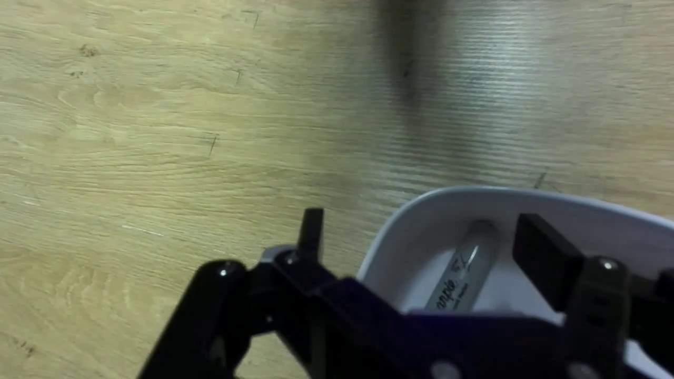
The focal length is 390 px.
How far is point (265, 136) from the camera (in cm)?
30.2
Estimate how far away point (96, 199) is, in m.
0.334
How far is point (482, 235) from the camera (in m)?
0.220
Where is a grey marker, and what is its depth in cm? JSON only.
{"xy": [462, 273], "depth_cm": 21.3}
